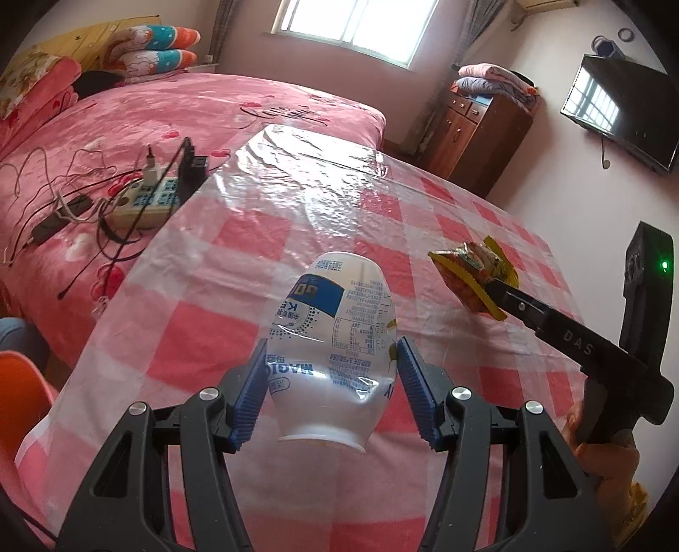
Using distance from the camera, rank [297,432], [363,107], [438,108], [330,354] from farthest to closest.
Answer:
1. [438,108]
2. [363,107]
3. [330,354]
4. [297,432]

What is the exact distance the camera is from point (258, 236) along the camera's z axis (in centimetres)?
20.3

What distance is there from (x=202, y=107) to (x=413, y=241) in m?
0.837

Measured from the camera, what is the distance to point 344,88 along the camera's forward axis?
6.515ft

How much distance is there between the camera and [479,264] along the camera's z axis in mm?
185

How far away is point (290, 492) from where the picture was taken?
0.309 ft

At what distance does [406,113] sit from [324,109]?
1.574 meters

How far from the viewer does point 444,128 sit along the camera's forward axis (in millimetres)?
1698

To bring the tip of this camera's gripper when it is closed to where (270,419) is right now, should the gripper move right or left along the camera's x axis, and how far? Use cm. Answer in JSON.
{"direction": "left", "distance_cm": 3.3}

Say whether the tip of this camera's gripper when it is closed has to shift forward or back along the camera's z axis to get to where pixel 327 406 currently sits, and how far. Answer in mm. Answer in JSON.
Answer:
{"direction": "back", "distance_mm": 40}

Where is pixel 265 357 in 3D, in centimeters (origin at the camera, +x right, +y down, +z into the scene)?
(-3.0, 3.4, 10.4)

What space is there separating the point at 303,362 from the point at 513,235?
18.14 inches

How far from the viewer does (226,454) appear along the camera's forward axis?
0.098 metres

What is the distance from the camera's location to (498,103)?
1.003m

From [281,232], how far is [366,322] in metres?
0.127

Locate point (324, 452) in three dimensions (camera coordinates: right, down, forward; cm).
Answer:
(-0.6, 9.1, 11.4)

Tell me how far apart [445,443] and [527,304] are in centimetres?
13.1

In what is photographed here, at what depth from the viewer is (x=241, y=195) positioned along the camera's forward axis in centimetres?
23.2

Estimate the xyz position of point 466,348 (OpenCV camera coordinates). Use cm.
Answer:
(10.7, 5.8, 18.8)

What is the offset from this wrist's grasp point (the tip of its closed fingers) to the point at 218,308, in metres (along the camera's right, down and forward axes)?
(-0.073, -0.015, 0.021)

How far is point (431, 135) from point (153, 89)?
215.1 cm

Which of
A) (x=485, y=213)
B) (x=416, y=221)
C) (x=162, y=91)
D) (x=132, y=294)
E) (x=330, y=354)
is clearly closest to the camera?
(x=330, y=354)

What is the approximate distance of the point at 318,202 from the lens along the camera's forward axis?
25.9 centimetres

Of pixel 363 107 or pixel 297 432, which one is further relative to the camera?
pixel 363 107

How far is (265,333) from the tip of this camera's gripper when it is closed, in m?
0.046

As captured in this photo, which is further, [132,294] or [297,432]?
[132,294]
